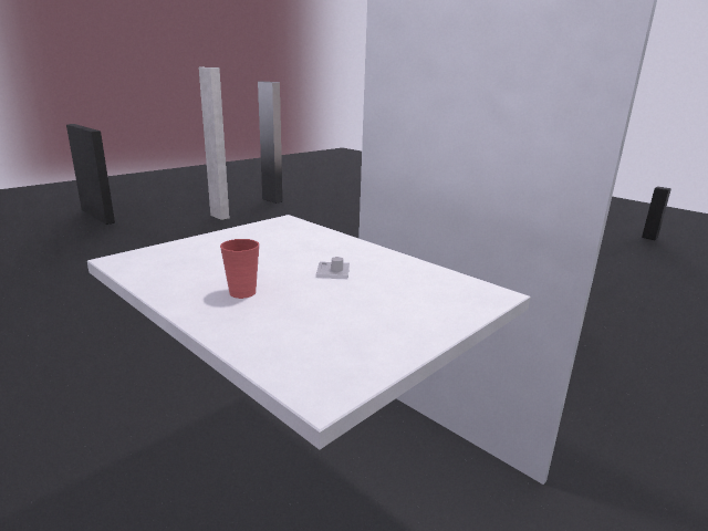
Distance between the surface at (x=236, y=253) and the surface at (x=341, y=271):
9.3 inches
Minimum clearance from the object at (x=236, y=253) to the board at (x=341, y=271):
5.0 inches
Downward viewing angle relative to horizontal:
22°
